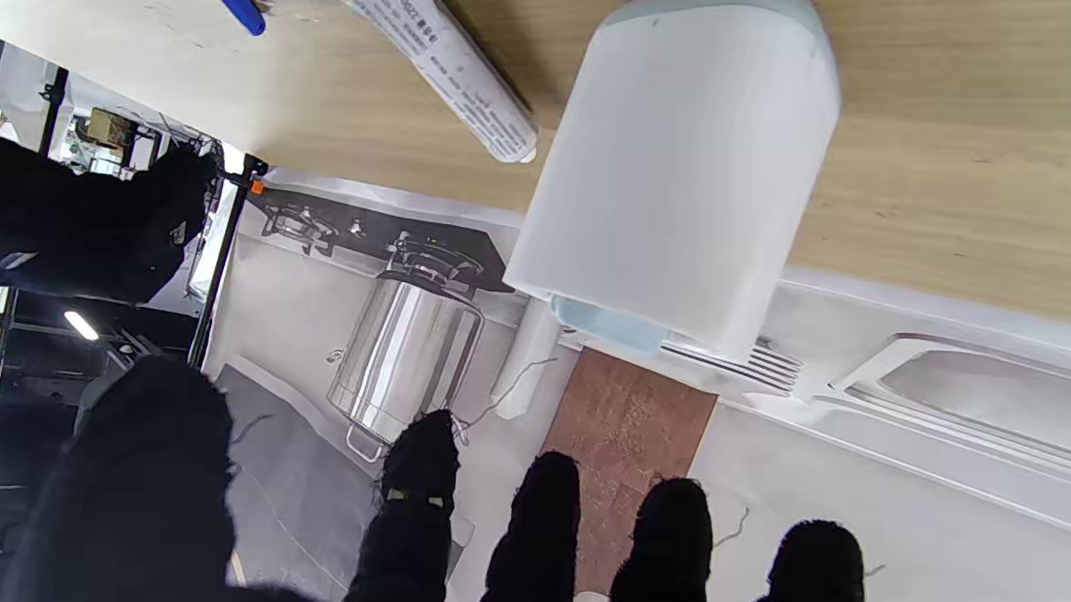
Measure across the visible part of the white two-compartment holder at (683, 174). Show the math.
Physical span ~ 9.2 cm
Edges: (564, 116), (804, 206)
Apparent span = sqrt((804 - 564)**2 + (206 - 116)**2) = 256 px
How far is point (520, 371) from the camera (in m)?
0.643
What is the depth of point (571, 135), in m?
0.187
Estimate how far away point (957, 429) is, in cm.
40.2
